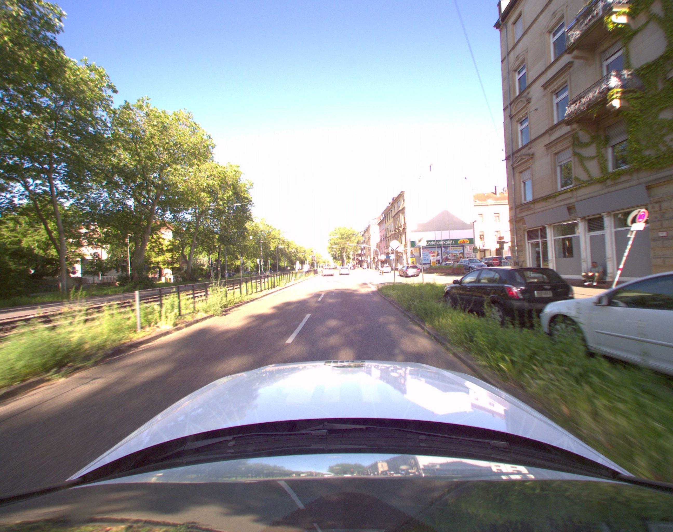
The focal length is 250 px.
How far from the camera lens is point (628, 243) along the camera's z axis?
10.7 meters

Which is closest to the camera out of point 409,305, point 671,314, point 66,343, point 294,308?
point 671,314

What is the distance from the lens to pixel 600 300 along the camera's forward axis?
3.59 meters

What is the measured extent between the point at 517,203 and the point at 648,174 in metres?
7.10

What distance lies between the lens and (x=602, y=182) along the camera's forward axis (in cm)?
1135

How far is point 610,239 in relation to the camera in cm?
1130

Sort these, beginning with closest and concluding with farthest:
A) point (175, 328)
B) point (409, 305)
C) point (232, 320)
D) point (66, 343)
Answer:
point (66, 343) → point (175, 328) → point (232, 320) → point (409, 305)

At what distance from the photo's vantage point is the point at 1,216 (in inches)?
781

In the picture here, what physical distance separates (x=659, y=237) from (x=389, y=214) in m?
49.7

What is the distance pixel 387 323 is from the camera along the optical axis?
21.4 ft

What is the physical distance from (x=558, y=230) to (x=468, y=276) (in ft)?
36.1

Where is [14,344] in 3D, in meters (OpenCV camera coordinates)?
(-4.57, 1.10, 3.52)

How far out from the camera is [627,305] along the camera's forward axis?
3.30m

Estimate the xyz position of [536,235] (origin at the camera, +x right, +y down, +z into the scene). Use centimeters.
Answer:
(1219, -180, 1573)

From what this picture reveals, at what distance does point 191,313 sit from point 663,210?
16.8m

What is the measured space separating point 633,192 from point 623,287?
423 inches

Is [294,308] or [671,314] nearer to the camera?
[671,314]

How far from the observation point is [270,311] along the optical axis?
8.47 meters

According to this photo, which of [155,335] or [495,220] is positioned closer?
[155,335]

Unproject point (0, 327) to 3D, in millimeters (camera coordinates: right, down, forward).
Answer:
(-10219, 1859, 7544)

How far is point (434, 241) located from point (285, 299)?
37188 mm

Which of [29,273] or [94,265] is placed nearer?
[29,273]

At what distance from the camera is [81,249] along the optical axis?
1630 inches
